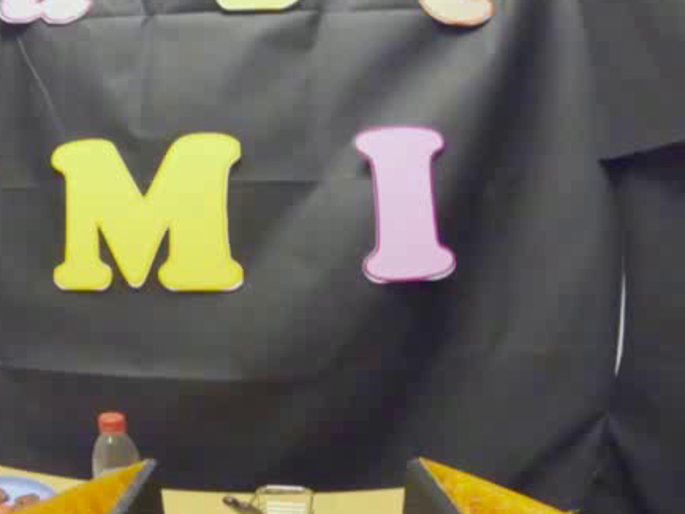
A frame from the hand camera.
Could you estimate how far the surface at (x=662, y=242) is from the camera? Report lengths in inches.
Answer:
30.1
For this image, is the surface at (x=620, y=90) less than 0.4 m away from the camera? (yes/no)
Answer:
No
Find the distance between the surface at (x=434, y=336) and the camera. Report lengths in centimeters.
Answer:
89.4
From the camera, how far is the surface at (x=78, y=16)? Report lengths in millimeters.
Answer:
826
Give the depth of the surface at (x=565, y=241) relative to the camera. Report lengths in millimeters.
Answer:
887
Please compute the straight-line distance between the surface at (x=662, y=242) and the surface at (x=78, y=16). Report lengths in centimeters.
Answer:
122.1
